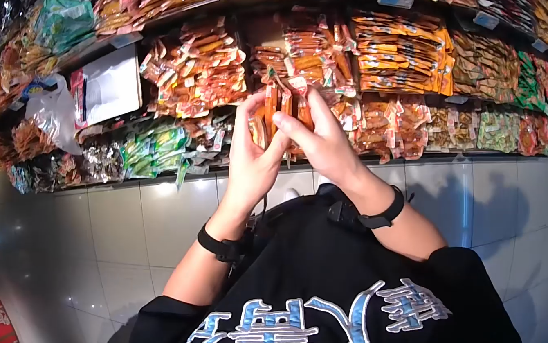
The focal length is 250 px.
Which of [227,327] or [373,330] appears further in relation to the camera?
[227,327]

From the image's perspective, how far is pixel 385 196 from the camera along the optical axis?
0.304 metres

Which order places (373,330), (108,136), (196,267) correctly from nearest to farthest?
(373,330) < (196,267) < (108,136)

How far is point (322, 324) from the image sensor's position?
200 millimetres

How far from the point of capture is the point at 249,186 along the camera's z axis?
30.5 centimetres

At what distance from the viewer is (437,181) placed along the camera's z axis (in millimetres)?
1445

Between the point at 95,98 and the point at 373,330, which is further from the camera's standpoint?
the point at 95,98

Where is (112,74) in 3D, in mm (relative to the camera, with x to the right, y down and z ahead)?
(-462, -302, 595)

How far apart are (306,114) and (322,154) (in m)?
0.063

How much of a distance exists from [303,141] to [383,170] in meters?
1.306

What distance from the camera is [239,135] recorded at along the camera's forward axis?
30.5 cm

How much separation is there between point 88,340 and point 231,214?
2818 mm

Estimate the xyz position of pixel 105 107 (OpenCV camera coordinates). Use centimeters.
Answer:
(-49.0, -20.5, 60.9)

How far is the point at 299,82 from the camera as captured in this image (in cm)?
30.5

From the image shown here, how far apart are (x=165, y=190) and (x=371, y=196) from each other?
1.812m

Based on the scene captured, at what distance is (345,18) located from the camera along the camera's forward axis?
0.582 metres

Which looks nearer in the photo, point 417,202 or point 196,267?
point 196,267

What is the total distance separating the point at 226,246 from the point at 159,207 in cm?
165.2

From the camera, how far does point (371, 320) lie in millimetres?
190

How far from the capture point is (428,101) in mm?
770

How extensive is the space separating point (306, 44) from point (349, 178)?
1.634 feet

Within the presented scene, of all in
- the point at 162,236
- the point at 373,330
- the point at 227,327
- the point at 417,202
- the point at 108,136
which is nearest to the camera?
the point at 373,330

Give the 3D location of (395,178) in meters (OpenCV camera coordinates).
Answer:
(0.752, 0.029, 1.432)
